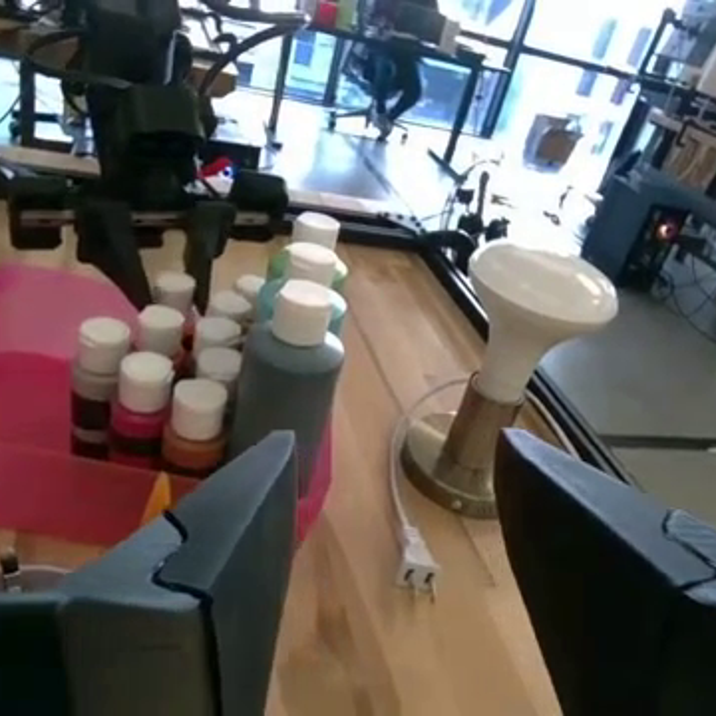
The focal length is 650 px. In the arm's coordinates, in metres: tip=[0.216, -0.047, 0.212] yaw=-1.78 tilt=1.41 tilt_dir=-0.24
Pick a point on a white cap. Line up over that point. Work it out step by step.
White cap: at (199, 400)
Going straight down, the gripper lands: below the image
Gap right in the image: about -0.061 m
Gap up in the image: about 0.181 m
Image right, in the arm's axes = (cos(yaw), sin(yaw)) = (cos(-1.78), sin(-1.78)) = (-0.208, -0.978)
Image up, in the arm's axes = (-sin(yaw), cos(yaw)) = (0.978, -0.208)
Move = gap right * image right + gap up * image up = -0.061 * (-0.208, -0.978) + 0.181 * (0.978, -0.208) = (0.190, 0.022) m
New position = tip + move = (0.216, -0.047) + (0.190, 0.022) = (0.406, -0.025) m
Distance to move = sqrt(0.190^2 + 0.022^2) = 0.191 m
Lined up before moving (within 0.02 m)? 0.191 >= 0.02, so no
